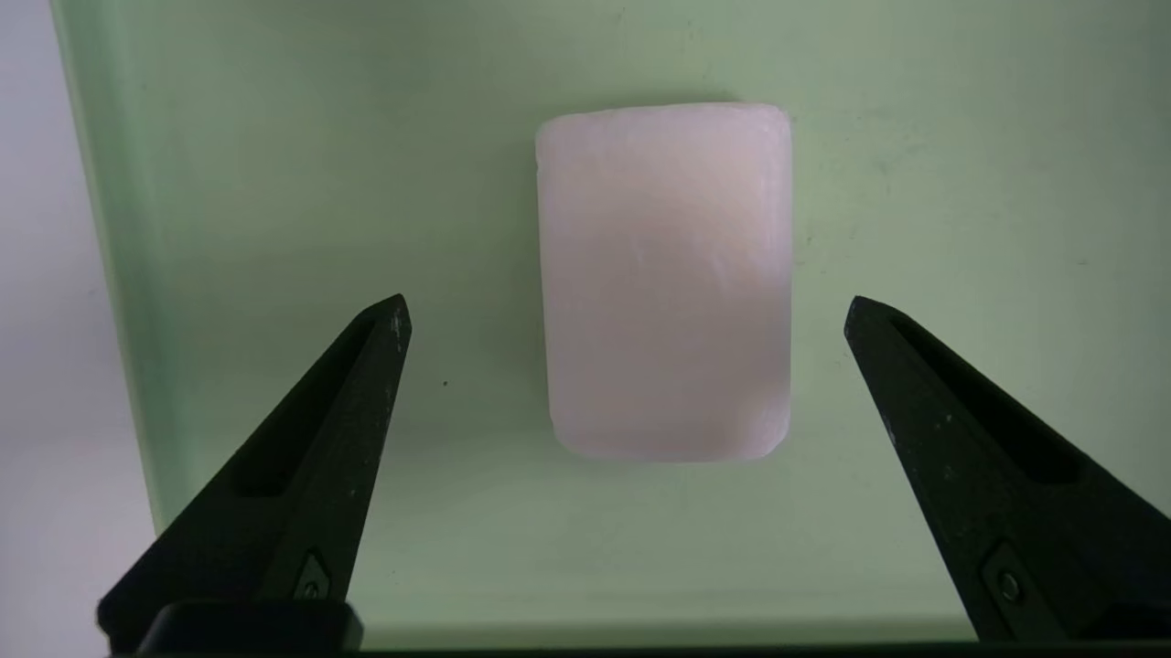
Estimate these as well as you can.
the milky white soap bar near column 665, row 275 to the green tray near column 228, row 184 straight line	0.130 m
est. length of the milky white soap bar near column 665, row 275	0.085 m
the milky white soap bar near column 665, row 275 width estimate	0.059 m
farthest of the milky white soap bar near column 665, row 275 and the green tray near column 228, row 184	The green tray
